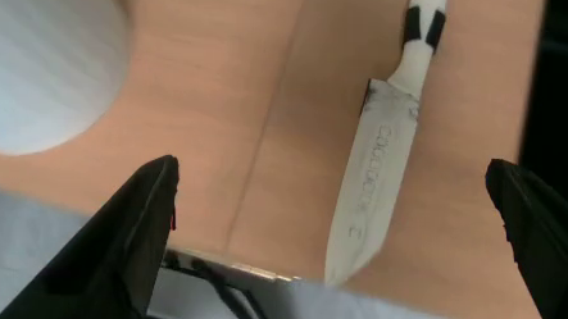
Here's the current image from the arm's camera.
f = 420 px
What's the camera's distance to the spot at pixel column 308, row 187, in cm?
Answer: 32.5 centimetres
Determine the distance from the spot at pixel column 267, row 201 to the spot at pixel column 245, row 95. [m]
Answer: 0.092 metres
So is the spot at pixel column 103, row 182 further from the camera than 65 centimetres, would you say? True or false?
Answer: False
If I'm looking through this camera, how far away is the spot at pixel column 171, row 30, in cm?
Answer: 37.8 centimetres
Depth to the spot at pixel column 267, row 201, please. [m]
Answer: 0.324 metres
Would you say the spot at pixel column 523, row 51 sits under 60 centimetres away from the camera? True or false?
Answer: True
